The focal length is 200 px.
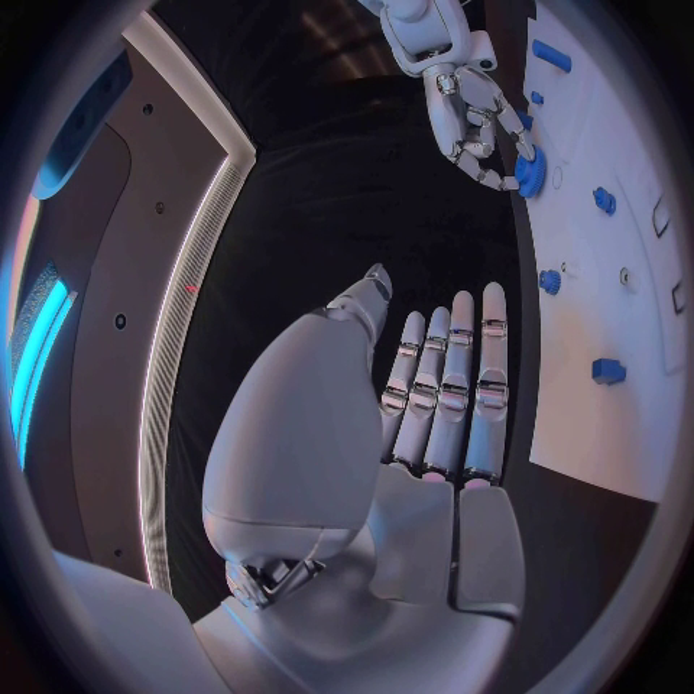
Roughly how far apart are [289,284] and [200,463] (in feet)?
2.796

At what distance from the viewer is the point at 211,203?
1.044 meters

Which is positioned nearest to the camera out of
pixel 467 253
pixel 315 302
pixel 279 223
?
pixel 467 253

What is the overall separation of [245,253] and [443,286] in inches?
38.49

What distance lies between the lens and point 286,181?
3.162ft

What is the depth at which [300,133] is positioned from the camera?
1.080 metres

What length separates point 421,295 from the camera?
1.868ft

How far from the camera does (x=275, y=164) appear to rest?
3.569 ft

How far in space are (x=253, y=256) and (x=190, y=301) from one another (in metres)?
0.573

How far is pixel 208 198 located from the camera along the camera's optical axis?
102.3 centimetres

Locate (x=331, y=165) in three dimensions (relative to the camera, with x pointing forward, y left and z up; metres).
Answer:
(0.857, 0.101, 0.763)

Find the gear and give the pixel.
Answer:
(529, 178)

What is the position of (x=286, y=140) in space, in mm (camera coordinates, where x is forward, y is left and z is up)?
(1120, 483, 1250)

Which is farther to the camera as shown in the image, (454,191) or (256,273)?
(256,273)

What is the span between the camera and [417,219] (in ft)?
2.060

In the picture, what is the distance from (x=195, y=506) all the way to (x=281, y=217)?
1310mm

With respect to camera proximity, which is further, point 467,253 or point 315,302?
point 315,302

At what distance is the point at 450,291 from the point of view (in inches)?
21.28
